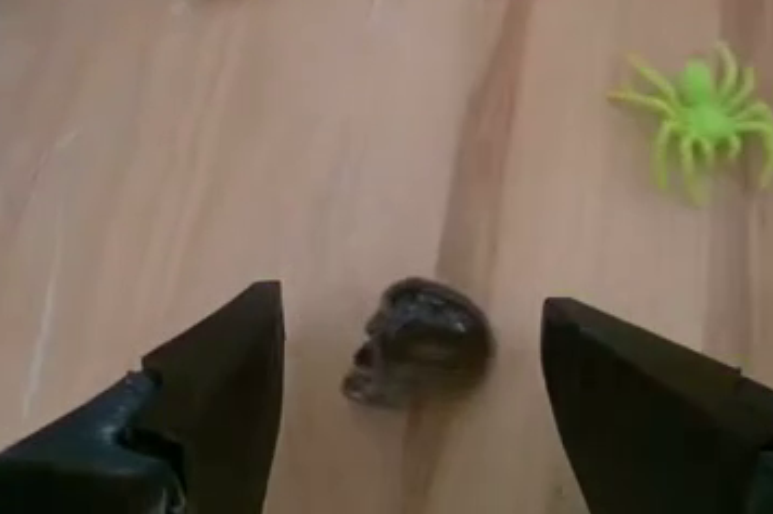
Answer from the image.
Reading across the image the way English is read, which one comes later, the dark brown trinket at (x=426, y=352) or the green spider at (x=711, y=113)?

the green spider

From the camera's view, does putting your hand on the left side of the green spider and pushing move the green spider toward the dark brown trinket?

no

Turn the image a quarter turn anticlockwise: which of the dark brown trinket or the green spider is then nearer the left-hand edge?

the green spider

